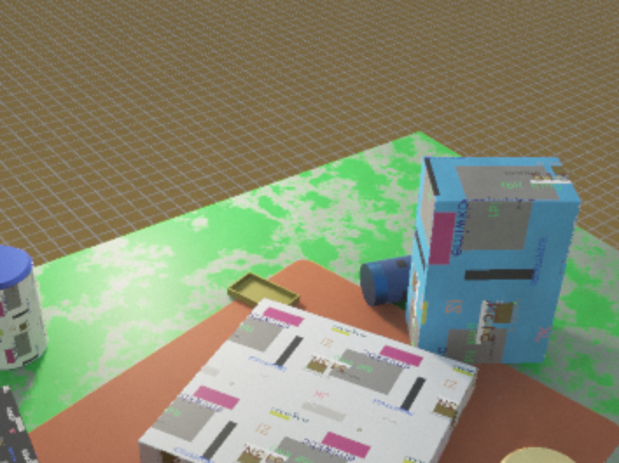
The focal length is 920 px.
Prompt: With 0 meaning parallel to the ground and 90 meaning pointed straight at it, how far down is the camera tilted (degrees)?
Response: 34°

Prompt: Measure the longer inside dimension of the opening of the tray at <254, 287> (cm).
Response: 7.1 cm

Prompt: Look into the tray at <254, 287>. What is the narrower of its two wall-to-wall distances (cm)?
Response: 3.7 cm

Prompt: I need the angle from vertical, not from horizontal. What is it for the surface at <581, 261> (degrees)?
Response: 90°

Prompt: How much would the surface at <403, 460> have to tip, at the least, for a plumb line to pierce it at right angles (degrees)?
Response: 0°

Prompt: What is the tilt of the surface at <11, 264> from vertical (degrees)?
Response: 90°

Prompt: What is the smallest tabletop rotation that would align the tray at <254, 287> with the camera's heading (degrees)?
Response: 55°

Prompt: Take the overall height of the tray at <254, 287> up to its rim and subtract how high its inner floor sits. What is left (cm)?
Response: 0.8 cm

